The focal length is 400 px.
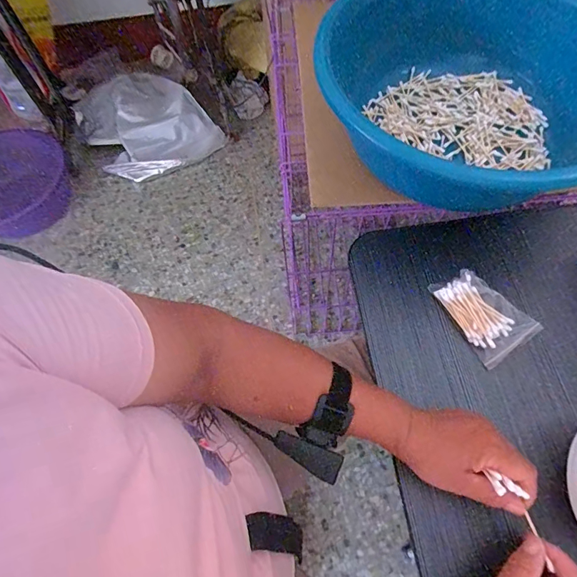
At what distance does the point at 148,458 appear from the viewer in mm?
235

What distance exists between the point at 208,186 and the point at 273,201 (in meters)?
0.205

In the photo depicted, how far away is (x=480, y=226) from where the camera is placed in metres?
0.549

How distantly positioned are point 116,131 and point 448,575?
49.58 inches

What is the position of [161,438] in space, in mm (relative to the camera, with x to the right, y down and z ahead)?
(-81, 96, 255)

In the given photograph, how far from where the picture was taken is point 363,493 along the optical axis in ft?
2.771

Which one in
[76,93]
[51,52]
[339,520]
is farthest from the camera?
[51,52]

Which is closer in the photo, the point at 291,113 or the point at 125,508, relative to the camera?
the point at 125,508

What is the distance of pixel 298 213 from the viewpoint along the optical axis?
1126mm

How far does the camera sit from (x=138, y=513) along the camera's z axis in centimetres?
21.9

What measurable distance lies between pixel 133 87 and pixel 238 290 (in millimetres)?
701

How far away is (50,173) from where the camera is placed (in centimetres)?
120.6

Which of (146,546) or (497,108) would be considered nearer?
(146,546)

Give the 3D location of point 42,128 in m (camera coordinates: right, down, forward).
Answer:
(-0.731, -0.476, 1.183)

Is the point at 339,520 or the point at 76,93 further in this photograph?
the point at 76,93

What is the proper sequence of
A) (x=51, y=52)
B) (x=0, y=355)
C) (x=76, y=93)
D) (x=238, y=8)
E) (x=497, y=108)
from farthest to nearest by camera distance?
(x=51, y=52) → (x=76, y=93) → (x=238, y=8) → (x=497, y=108) → (x=0, y=355)

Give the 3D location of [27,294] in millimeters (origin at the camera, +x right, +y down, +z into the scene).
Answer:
(-139, 3, 211)

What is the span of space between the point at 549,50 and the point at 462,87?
0.118 metres

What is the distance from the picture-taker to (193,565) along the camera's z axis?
24.5cm

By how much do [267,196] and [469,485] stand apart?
0.945m

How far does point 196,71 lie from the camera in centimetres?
115.3

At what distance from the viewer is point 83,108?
3.797 feet

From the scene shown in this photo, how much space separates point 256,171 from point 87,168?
1.668 feet
